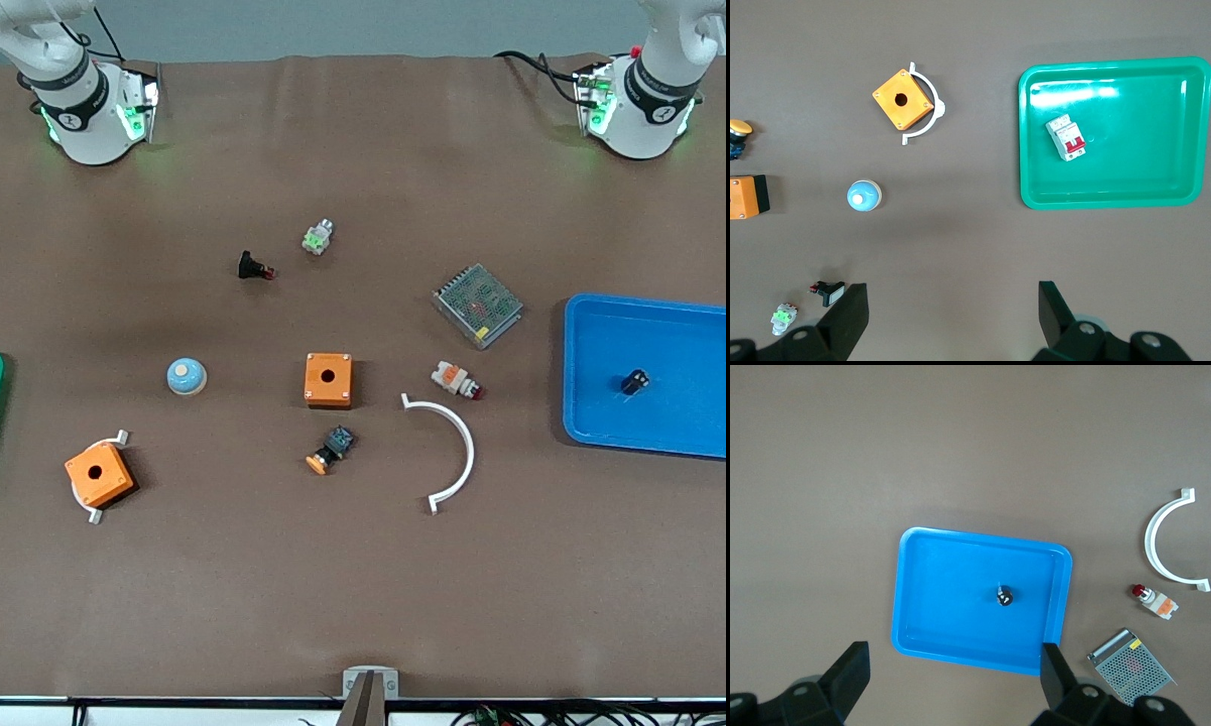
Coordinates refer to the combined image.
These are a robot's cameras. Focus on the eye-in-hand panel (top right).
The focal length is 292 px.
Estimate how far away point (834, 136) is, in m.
0.575
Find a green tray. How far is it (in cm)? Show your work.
Pixel: (1150, 196)
Edge pixels: (1112, 61), (1118, 207)
Apparent size = sqrt((1118 - 1112)^2 + (207 - 61)^2) = 146 px
True size ≈ 26.3 cm
Distance = focal length * true size / apparent size = 292 * 26.3 / 146 = 52.6 cm
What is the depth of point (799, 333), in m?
0.103
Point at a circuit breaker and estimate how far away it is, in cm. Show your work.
Pixel: (1065, 137)
Edge pixels: (1057, 118), (1077, 157)
Apparent size = sqrt((1077 - 1057)^2 + (157 - 118)^2) = 44 px
True size ≈ 7.6 cm
Distance = focal length * true size / apparent size = 292 * 7.6 / 44 = 50.4 cm
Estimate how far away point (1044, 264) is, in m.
0.598
